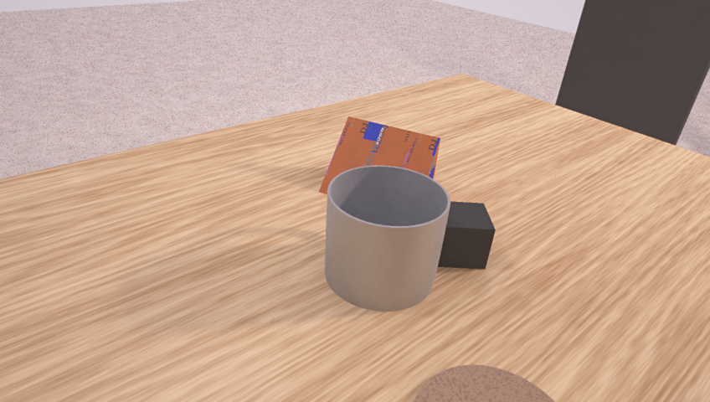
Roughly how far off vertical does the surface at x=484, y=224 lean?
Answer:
88°
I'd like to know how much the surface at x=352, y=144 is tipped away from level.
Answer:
45°
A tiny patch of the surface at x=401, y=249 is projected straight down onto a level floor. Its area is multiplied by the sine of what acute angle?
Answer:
0°
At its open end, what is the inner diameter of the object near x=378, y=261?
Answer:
88 millimetres
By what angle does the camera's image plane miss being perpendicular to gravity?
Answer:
59°
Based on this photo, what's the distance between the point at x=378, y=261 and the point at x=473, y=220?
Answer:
107 millimetres
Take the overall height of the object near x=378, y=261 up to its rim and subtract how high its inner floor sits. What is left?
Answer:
67 millimetres
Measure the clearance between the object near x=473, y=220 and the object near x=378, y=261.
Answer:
6 millimetres
